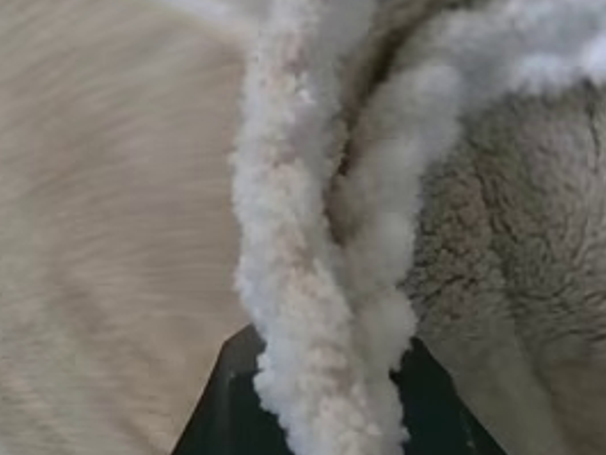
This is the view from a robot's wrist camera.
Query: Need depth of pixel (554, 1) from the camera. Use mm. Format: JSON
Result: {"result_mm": 88}
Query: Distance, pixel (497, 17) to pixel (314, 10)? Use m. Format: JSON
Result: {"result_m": 0.022}
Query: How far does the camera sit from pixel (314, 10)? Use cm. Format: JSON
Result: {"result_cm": 7.3}
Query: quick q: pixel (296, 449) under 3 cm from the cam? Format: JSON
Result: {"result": false}
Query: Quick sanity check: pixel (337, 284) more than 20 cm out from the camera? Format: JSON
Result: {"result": false}
